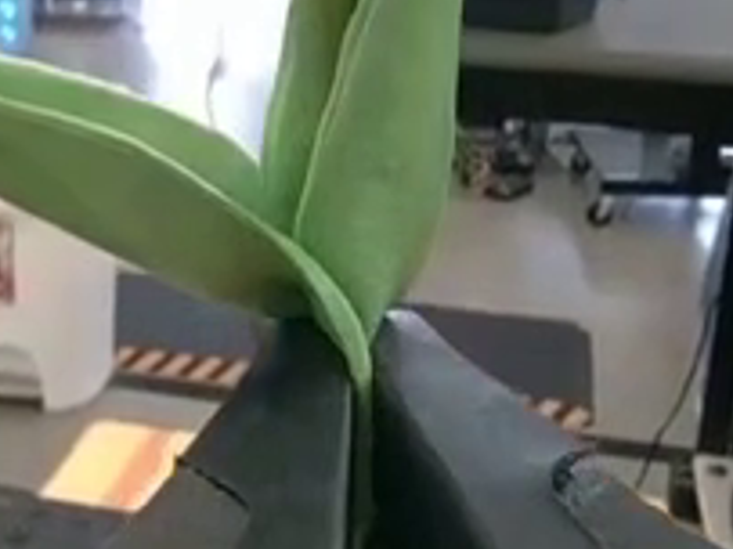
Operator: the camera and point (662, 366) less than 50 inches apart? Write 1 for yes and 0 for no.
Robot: 0
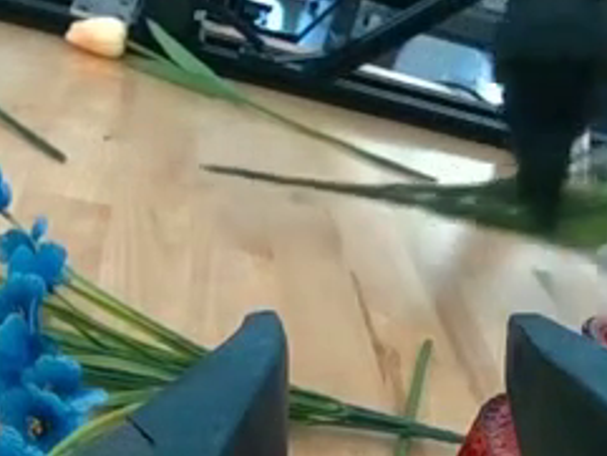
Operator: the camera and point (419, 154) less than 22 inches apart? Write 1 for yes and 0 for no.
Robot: 0
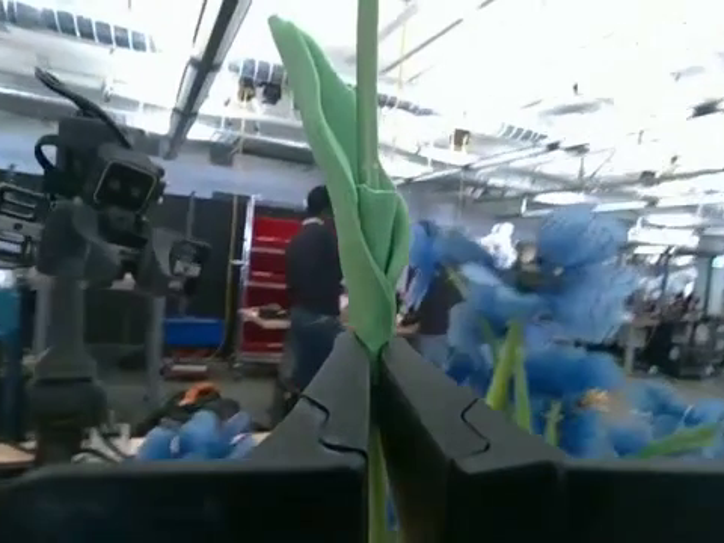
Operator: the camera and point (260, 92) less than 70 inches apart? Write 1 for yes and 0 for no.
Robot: 0
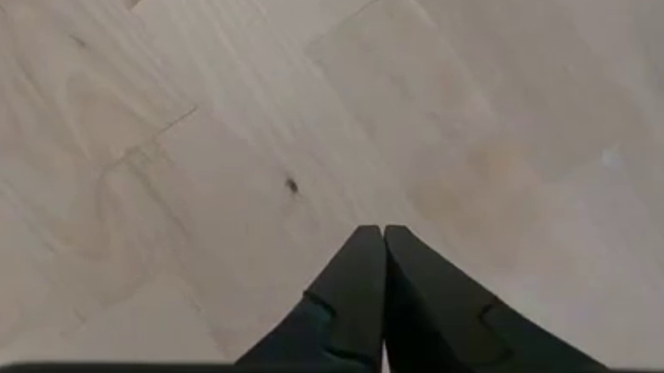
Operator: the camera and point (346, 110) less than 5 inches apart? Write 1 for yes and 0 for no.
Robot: 0
